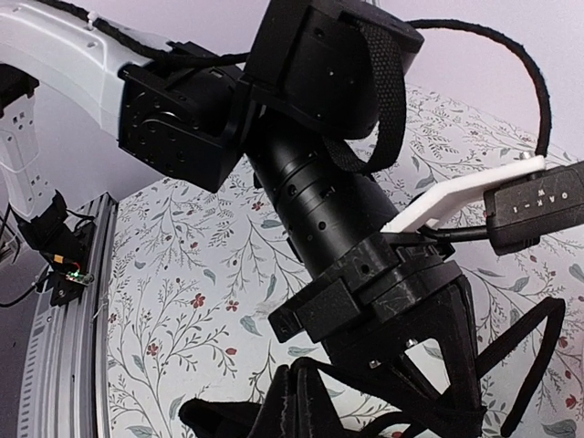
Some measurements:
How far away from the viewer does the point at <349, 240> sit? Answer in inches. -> 5.3 in
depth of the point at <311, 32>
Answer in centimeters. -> 11.4 cm
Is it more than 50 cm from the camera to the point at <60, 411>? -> no
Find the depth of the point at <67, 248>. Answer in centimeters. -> 41.3 cm
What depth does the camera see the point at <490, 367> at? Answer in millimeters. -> 108 mm
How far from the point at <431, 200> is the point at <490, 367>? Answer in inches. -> 3.2 in
